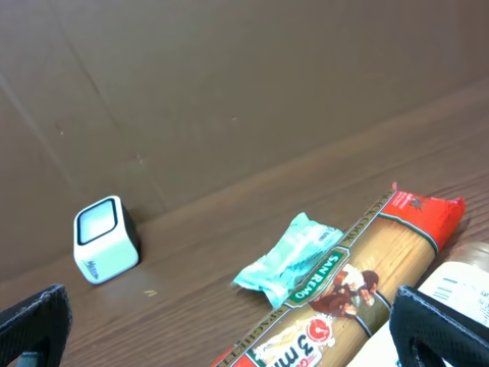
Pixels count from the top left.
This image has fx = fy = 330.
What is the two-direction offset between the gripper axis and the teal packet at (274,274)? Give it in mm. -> right: 46mm / down: 160mm
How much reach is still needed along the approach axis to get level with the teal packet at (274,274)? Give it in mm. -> about 202mm
